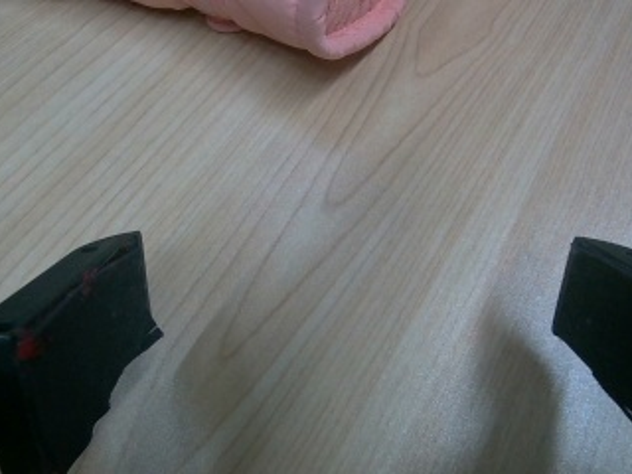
**Find the depth of point 415,378. I need it in mm.**
Seen from the camera, point 415,378 lies at a depth of 99 millimeters.

**Work out how far point 559,360 is from the camera's viewpoint. I need it in mm.**
Along the camera's viewing axis, point 559,360 is 99 millimeters out.

**distance camera point 253,78
I need it in mm.**
From the look of it, point 253,78 is 147 millimeters from the camera.

**What's the distance to point 609,93 from the camera position? I need it in mm.**
The distance between the camera and point 609,93 comes out to 135 millimeters.

**Point 415,378 from point 609,93, distance? I need it in mm.**
Straight-line distance, point 415,378 to point 609,93: 110 millimeters.

**depth of point 303,320
I need it in mm.**
The distance between the lens and point 303,320 is 107 millimeters.

**Tell me how far into the scene point 259,18 sits, measured from the camera. I need it in mm.**
The distance from the camera to point 259,18 is 135 millimeters.

**At what distance from the camera does point 342,222 appear? I need it in mm.**
Point 342,222 appears at a camera distance of 119 millimeters.

